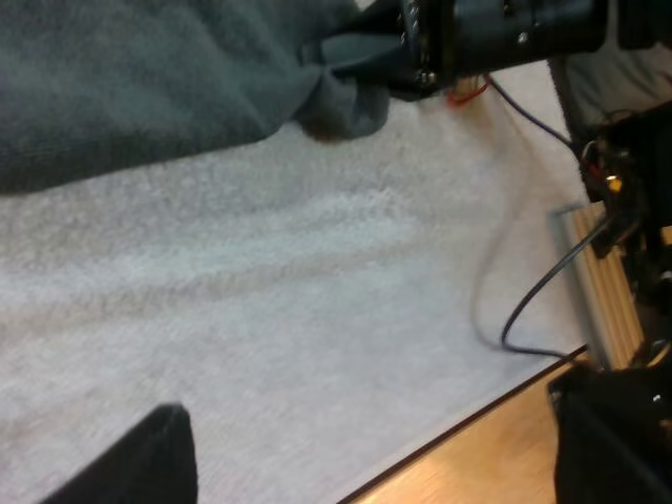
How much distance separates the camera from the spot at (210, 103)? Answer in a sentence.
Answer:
The camera's distance to the spot at (210, 103) comes out to 35.6 cm.
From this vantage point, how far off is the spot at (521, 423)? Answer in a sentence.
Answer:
The range from the camera to the spot at (521, 423) is 51.4 cm.
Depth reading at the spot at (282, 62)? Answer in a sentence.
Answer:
The z-distance from the camera to the spot at (282, 62) is 39.4 cm.
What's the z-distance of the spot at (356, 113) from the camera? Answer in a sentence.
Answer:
The spot at (356, 113) is at a depth of 42.8 cm.
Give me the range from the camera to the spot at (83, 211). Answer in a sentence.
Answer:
Judging by eye, the spot at (83, 211) is 31.0 cm from the camera.
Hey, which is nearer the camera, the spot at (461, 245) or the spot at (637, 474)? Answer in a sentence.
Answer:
In this photo, of the spot at (461, 245) and the spot at (637, 474), the one closer to the camera is the spot at (637, 474).
